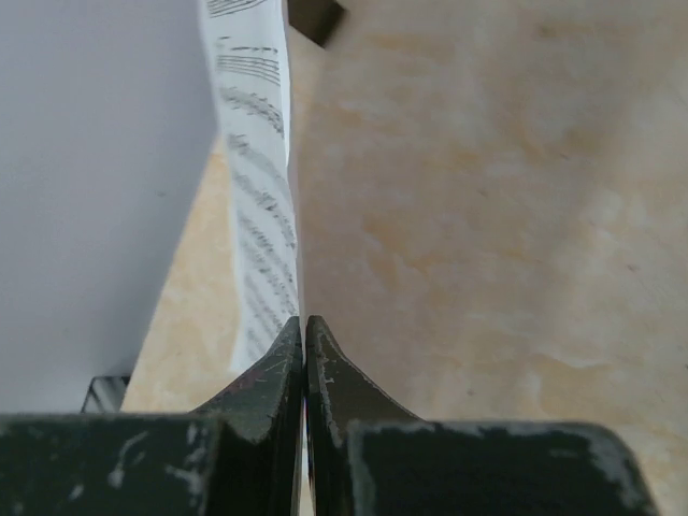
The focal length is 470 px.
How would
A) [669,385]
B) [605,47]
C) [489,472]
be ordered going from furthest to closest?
[605,47]
[669,385]
[489,472]

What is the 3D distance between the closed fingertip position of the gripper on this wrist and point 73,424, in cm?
11.7

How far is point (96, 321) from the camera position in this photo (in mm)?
453

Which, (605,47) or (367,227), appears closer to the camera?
(605,47)

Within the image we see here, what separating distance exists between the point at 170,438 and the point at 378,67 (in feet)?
0.972

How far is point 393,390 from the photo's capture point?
9.99 inches

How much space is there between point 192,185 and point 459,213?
0.308 metres

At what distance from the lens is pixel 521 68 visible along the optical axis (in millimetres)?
236

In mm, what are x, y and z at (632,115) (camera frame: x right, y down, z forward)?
(122, -60, 202)

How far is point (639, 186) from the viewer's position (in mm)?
197

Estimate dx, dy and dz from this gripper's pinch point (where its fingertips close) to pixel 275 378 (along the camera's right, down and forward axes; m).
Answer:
(-0.002, 0.003, -0.056)

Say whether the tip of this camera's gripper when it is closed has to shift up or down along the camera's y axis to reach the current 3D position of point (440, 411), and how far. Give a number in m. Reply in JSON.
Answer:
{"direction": "down", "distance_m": 0.056}

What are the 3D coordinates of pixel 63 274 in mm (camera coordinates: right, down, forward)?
(-258, 15, 412)

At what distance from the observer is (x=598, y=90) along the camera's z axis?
0.698 ft

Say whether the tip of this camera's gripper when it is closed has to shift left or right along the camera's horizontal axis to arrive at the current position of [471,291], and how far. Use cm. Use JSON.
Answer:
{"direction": "right", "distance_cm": 7.5}

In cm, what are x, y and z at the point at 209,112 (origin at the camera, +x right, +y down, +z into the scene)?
(-13.1, -14.1, 44.2)

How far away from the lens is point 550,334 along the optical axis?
0.209 meters

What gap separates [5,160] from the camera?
345mm

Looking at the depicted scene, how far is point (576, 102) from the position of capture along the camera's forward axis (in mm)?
217

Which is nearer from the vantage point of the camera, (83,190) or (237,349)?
(237,349)

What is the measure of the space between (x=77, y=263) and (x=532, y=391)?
0.394 metres

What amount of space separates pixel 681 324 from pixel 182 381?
33.7cm

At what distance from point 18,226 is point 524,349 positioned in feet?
1.280

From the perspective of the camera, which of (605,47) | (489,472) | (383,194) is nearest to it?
(489,472)

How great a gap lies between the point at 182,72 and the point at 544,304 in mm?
362

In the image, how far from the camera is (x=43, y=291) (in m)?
0.405

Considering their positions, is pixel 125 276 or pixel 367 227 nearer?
pixel 367 227
